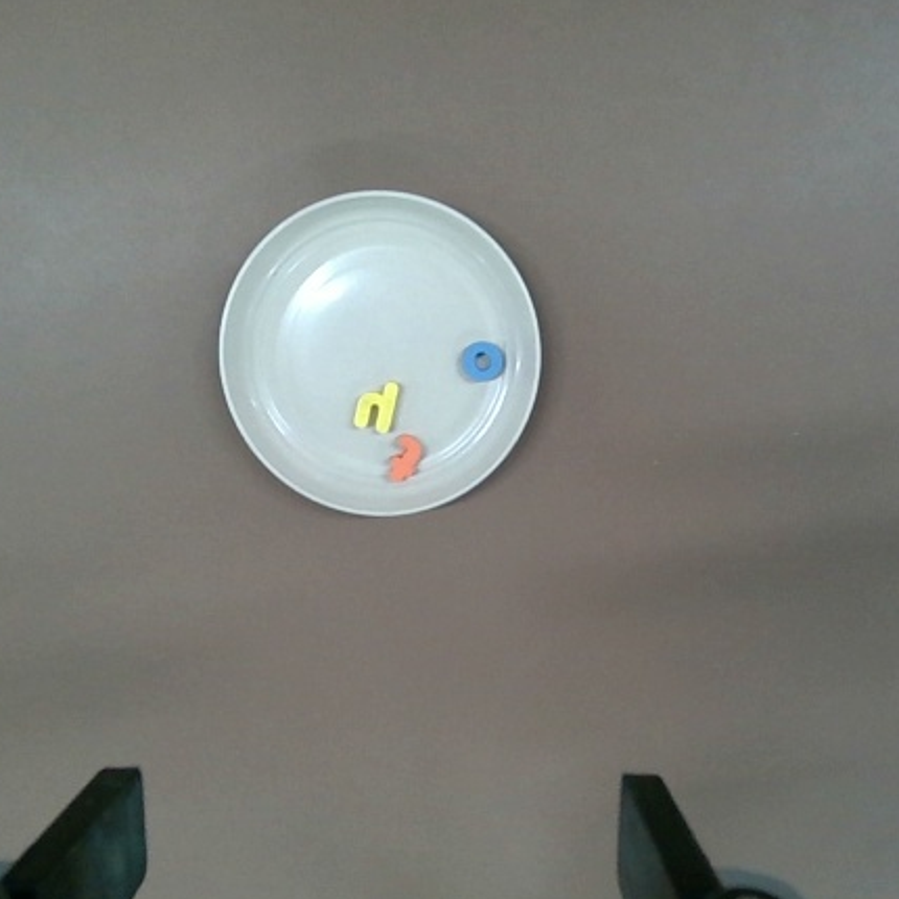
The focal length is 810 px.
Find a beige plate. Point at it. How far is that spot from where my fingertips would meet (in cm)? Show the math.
Where the fingertips would meet: at (389, 791), depth ≈ 16.4 cm
Beige plate: at (335, 285), depth ≈ 50.7 cm
Forward = object depth - fingertip depth = 50.7 - 16.4 = 34.3 cm
Right of the fingertips ≈ -5.6 cm
Down from the fingertips ≈ -19.2 cm
Total distance = √(forward² + right² + down²) = √(34.3² + (-5.6)² + (-19.2)²) = 39.7 cm
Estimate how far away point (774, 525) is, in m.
0.547
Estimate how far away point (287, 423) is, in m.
0.526
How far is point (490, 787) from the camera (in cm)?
60.0
